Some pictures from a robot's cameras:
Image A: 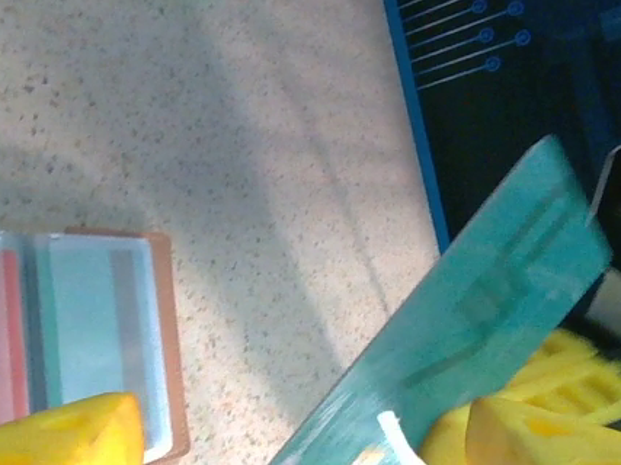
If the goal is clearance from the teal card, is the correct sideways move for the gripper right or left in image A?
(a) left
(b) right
a
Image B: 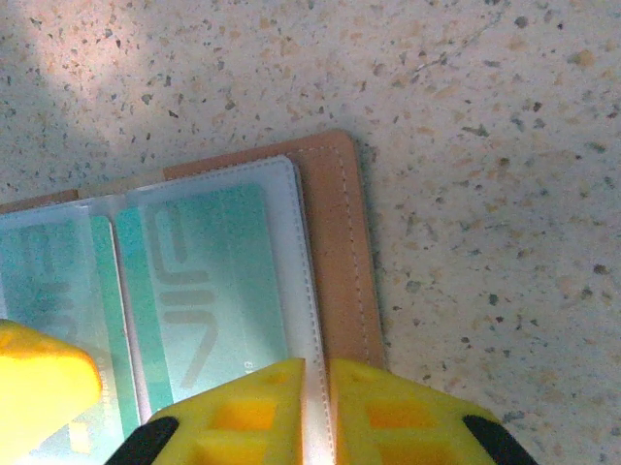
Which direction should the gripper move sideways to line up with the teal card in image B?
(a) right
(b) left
b
